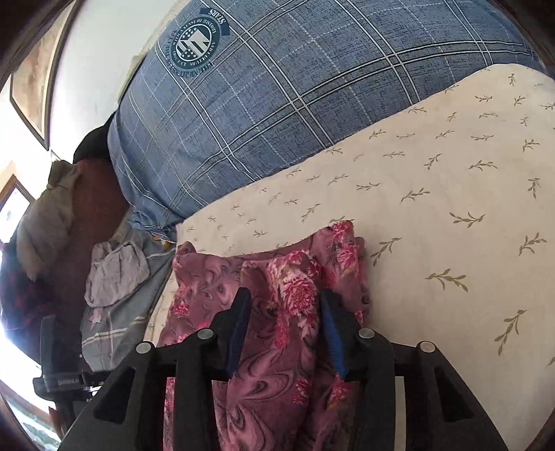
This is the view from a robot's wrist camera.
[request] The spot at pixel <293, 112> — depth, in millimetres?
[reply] 275
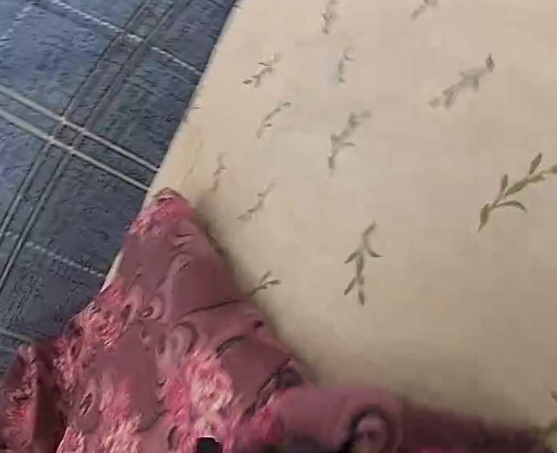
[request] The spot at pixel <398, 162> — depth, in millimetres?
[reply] 149
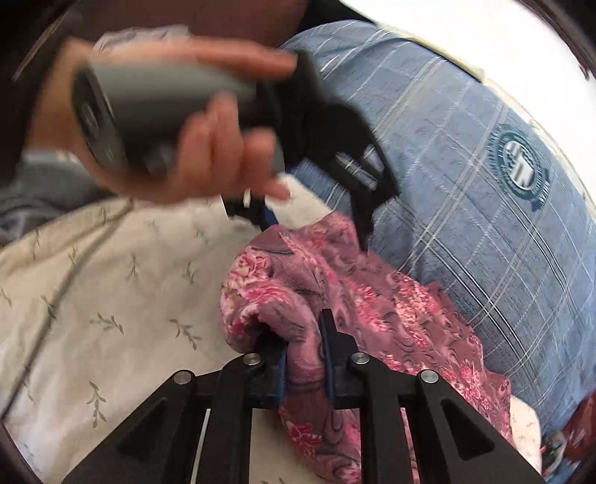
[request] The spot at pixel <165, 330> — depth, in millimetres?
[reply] 104
